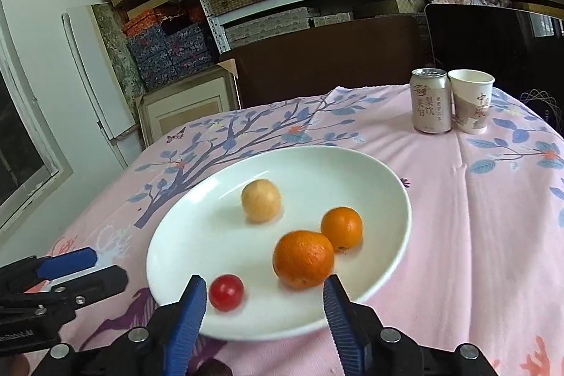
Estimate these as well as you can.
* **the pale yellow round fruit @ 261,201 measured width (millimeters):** 41
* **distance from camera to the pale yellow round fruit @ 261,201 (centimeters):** 28.4
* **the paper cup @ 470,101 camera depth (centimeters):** 28.8
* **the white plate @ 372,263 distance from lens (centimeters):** 20.7
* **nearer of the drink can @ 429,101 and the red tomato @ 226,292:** red tomato
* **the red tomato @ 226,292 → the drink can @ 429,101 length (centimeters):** 35.5
